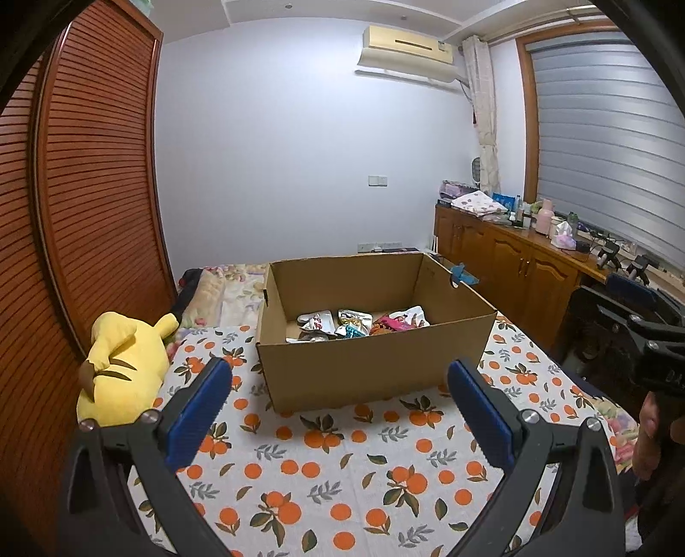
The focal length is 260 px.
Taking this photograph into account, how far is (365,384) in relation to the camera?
307 millimetres

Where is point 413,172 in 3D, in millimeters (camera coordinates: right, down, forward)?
(636, -983, 2106)

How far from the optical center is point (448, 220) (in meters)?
2.097

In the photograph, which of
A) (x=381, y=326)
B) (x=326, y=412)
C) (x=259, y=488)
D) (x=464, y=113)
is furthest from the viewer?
(x=464, y=113)

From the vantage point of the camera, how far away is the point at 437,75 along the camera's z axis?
1630 millimetres

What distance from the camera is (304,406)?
309 mm

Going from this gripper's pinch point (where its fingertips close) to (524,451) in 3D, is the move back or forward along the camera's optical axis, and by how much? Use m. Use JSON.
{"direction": "back", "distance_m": 0.082}

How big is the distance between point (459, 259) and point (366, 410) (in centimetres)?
200.5

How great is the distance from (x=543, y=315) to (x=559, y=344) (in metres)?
0.215

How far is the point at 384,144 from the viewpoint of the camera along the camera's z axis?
6.438 ft

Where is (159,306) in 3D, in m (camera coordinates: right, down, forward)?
(-0.830, 0.101, 0.994)

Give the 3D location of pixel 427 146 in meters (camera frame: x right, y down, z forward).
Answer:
(0.768, -1.220, 2.018)

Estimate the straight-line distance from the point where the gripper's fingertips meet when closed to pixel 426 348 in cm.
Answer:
20.1

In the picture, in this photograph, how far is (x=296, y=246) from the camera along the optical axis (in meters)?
2.203

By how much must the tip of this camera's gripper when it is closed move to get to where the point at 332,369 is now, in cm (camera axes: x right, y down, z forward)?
(-0.9, 6.1, 15.3)

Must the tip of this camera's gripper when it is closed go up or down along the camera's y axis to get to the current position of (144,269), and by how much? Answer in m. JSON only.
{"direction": "up", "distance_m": 0.097}

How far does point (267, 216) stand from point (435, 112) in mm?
1761

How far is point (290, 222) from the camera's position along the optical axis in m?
2.107

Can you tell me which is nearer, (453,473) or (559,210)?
(453,473)

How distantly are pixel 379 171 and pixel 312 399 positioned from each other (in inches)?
82.49

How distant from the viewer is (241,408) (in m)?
0.311

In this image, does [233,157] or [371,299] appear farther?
[233,157]

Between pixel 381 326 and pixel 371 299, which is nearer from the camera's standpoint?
pixel 381 326

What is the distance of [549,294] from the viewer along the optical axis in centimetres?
113.1

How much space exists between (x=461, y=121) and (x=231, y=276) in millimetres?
2359

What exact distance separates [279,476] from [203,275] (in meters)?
1.090

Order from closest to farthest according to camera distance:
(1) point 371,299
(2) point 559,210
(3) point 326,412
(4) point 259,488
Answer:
(4) point 259,488 < (3) point 326,412 < (1) point 371,299 < (2) point 559,210
